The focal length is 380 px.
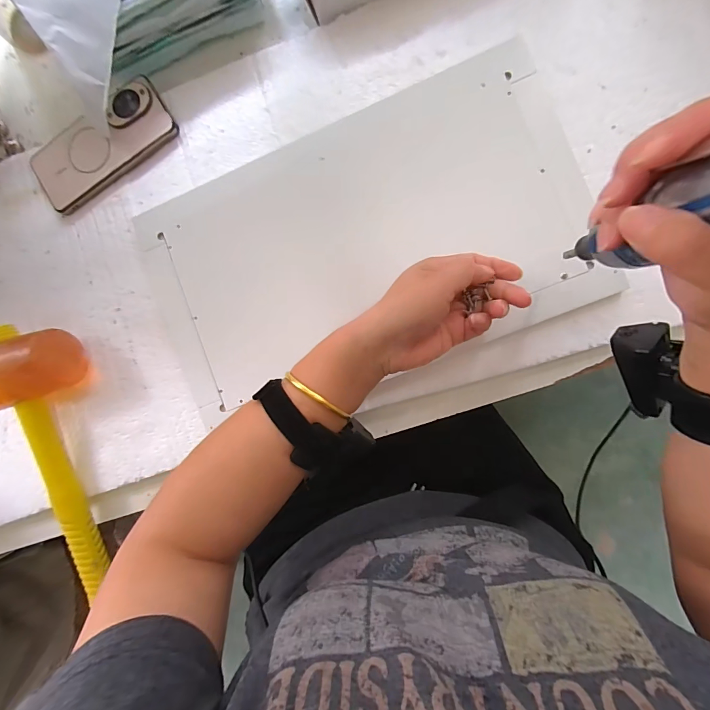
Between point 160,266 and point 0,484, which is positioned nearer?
point 160,266

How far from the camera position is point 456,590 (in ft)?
0.767

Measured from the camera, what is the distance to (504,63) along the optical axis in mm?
351

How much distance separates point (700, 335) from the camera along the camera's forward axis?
8.21 inches

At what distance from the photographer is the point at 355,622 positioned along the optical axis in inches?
8.04

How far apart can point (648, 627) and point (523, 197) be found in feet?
1.099

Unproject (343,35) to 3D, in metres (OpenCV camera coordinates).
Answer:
(-0.012, -0.328, 0.387)

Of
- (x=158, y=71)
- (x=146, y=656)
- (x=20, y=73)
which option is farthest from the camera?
(x=20, y=73)

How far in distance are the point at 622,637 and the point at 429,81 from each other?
1.437 ft

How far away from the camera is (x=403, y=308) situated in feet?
0.900

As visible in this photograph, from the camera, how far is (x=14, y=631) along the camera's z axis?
0.590 metres

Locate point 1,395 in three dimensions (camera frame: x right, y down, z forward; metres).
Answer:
(-0.356, 0.041, 0.379)

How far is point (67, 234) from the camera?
16.84 inches

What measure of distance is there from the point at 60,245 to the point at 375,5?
1.394ft

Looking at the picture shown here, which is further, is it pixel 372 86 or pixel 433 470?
pixel 433 470

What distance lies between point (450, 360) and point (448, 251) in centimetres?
11.9

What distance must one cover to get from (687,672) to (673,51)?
491 millimetres

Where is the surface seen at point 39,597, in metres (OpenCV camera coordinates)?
(-0.518, 0.399, 0.619)

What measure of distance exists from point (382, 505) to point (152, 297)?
0.330 m

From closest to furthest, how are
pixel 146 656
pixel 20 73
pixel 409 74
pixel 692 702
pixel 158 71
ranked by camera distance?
pixel 692 702, pixel 146 656, pixel 409 74, pixel 158 71, pixel 20 73

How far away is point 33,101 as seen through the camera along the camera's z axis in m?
0.465

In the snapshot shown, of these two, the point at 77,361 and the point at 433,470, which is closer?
the point at 77,361

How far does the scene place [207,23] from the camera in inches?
16.08
